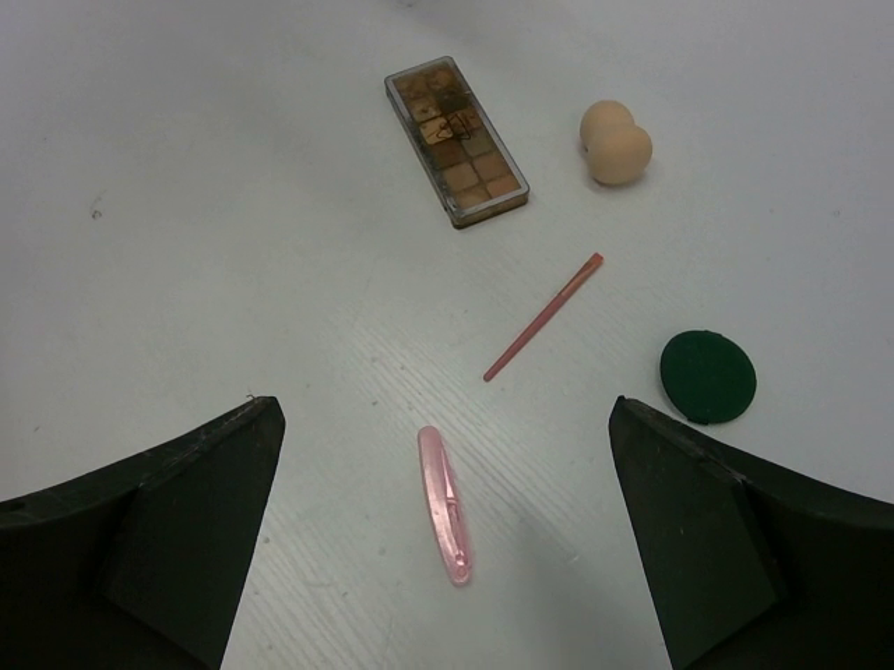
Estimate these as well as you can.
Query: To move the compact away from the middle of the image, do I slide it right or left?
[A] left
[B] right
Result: B
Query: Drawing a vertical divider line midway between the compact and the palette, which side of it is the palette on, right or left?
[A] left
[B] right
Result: A
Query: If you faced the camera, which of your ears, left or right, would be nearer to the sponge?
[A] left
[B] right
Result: A
